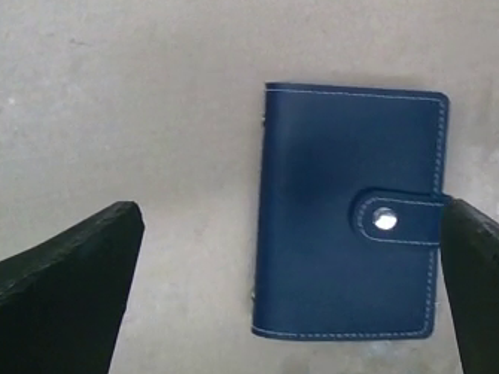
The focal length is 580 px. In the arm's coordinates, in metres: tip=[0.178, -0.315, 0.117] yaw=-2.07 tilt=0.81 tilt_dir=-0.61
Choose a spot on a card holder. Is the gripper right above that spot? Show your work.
Card holder: pixel (353, 155)
Going straight down, the gripper lands at: (273, 174)
Offset right in the picture ≈ 0.032 m
Offset up in the picture ≈ 0.007 m
Picture right, in the arm's axes = (cos(yaw), sin(yaw)) = (cos(-2.07), sin(-2.07)) = (-0.479, -0.878)
Picture up, in the arm's axes = (-sin(yaw), cos(yaw)) = (0.878, -0.479)
Move = offset right · picture right + offset up · picture up = 0.032 · (-0.479, -0.878) + 0.007 · (0.878, -0.479) = (-0.009, -0.031) m
New position = tip + move = (0.178, -0.315) + (-0.009, -0.031) = (0.169, -0.346) m
Length of the move = √((-0.009)² + (-0.031)²) = 0.032 m
Lined up (within 0.02 m)? 0.032 ≥ 0.02, so no
